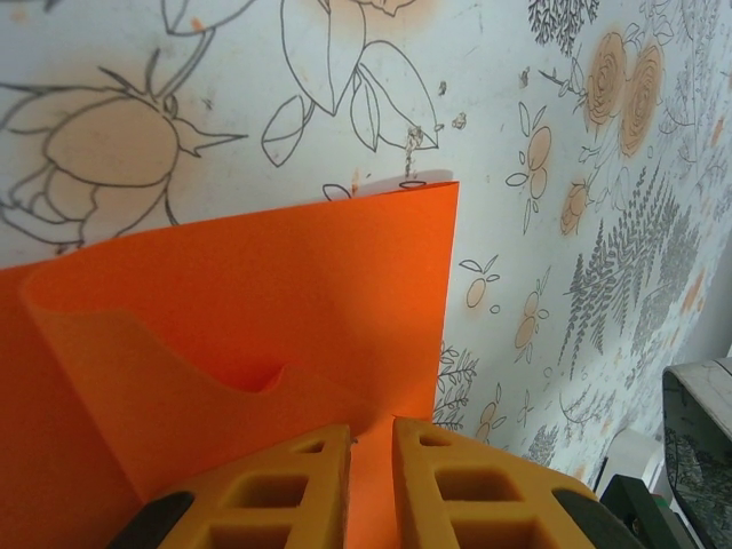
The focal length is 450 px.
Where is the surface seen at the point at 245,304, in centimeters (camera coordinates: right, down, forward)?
(-1.7, 0.4, 6.6)

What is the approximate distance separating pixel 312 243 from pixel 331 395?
3.1 cm

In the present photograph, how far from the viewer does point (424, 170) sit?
88 mm

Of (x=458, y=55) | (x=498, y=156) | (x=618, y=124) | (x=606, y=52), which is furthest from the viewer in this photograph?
(x=618, y=124)

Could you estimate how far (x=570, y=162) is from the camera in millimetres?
136

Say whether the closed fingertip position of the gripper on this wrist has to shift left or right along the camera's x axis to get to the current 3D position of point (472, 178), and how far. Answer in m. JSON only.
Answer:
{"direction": "right", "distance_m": 0.023}

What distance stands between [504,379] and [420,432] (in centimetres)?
7.5

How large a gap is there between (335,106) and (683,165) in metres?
0.257

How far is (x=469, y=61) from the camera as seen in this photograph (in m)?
0.088

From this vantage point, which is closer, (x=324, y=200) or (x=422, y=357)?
(x=324, y=200)

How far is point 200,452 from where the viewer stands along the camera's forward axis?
0.222 feet

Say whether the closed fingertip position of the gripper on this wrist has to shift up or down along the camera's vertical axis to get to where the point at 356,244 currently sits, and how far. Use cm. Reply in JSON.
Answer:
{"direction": "up", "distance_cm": 4.0}

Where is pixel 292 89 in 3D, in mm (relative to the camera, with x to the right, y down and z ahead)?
(-10, -26, 62)

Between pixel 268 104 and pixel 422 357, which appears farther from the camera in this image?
pixel 422 357

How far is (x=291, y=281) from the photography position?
0.070m

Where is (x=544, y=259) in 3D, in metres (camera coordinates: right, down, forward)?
(0.059, -0.005, 0.144)

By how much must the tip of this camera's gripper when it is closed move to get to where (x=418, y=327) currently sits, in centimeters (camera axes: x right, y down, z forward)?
(1.1, -2.3, 0.6)

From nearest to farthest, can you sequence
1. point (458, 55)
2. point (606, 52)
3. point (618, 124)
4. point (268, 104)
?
point (268, 104)
point (458, 55)
point (606, 52)
point (618, 124)

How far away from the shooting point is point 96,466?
0.057 meters

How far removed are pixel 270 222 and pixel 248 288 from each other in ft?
0.033

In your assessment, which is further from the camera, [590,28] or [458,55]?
[590,28]

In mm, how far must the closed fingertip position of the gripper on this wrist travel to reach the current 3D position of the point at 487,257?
55

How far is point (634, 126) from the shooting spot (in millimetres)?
170

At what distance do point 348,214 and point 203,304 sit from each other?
2.8cm

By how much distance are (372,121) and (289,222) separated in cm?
2.3

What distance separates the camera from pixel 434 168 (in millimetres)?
90

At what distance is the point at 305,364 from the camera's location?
0.078 meters
